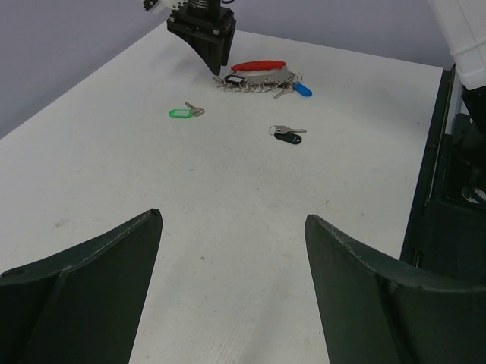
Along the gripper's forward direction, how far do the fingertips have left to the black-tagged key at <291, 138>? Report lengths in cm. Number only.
30.0

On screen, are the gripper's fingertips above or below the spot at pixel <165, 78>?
below

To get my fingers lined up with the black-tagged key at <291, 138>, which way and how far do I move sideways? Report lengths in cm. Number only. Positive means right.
+8.4

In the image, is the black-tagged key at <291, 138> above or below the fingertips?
above

